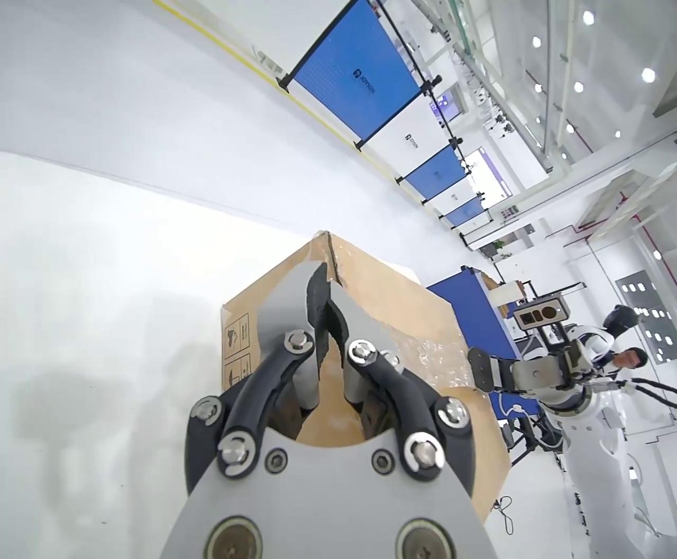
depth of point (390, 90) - 302.0 cm.
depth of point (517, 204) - 535.9 cm.
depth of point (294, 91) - 271.6 cm.
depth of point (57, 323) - 17.0 cm.
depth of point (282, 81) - 254.5 cm.
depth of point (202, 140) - 135.8 cm.
